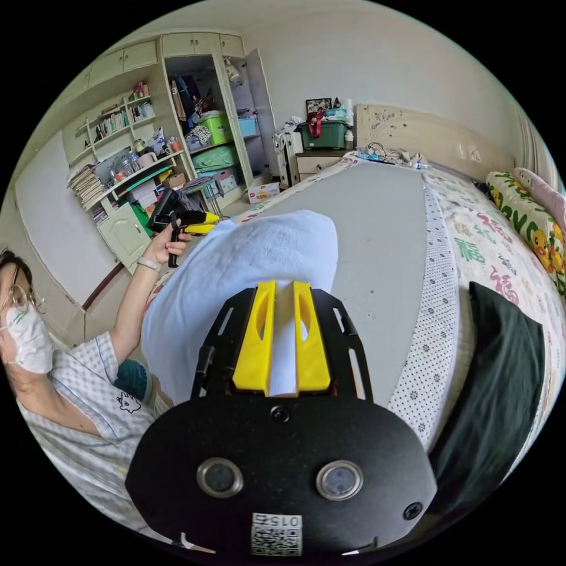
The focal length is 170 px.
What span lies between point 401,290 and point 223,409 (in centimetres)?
30.5

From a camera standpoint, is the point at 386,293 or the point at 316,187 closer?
the point at 386,293

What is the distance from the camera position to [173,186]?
1.71 m

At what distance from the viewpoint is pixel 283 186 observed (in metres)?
2.18

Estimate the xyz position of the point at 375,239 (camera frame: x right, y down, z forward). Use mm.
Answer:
(218, -113, 351)

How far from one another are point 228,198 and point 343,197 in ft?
7.94

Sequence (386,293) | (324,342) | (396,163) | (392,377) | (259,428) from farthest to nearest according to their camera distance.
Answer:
(396,163), (386,293), (392,377), (324,342), (259,428)

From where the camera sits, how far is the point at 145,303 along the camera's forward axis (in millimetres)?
343

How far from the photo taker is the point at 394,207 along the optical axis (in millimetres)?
467

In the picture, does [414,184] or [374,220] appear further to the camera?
[414,184]

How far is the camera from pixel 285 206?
559 mm

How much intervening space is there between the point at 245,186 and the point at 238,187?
0.425ft

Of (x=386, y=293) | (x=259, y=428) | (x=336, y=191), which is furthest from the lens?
(x=336, y=191)

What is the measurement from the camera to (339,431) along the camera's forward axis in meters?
0.04

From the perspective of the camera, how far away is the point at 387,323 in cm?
21.4

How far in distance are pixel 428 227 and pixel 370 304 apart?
1.342 feet

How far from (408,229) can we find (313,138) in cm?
223.4

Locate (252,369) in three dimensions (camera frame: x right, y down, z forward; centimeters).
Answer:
(-1.3, 3.4, 6.4)

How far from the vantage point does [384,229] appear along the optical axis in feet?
1.23

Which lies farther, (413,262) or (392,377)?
(413,262)

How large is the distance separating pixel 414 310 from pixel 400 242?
0.20 metres

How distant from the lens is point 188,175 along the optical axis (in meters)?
1.77

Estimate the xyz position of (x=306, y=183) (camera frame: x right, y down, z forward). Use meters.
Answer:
(0.130, -0.591, 0.839)
